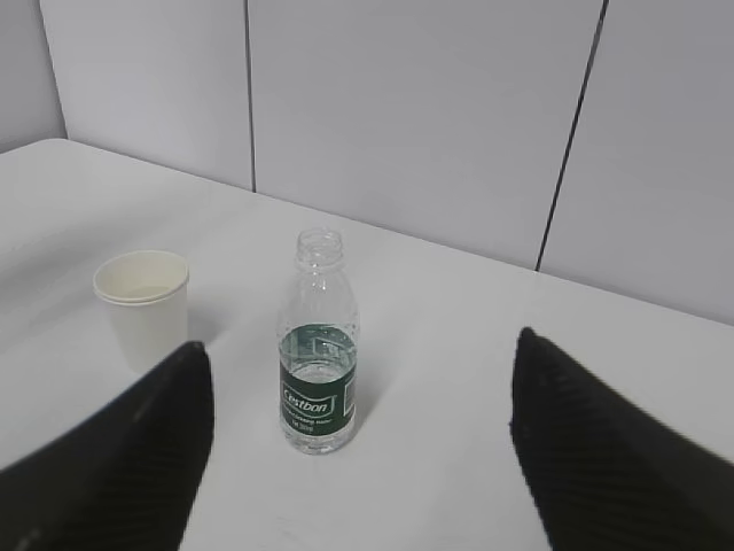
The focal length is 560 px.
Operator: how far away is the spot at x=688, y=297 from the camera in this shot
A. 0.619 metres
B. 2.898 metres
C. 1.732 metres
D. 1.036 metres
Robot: A. 0.619 metres
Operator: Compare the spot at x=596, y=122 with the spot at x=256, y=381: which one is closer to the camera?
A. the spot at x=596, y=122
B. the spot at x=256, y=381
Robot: B. the spot at x=256, y=381
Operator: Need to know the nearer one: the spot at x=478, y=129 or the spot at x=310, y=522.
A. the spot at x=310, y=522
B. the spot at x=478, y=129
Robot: A. the spot at x=310, y=522
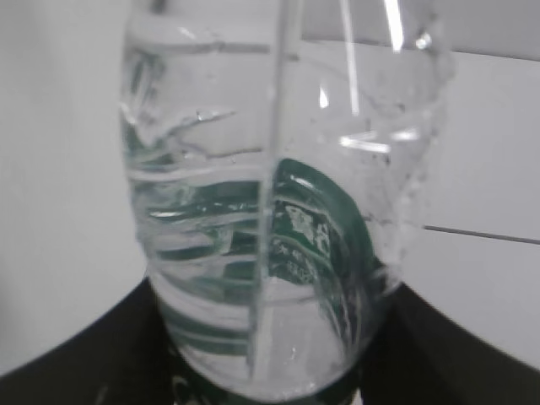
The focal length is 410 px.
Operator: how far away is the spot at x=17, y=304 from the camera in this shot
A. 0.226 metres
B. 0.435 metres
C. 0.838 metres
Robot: A. 0.226 metres
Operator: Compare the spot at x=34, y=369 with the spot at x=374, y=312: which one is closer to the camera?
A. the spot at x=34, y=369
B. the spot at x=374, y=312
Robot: A. the spot at x=34, y=369
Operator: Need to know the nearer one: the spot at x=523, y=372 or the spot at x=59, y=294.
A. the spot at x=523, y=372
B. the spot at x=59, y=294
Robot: A. the spot at x=523, y=372
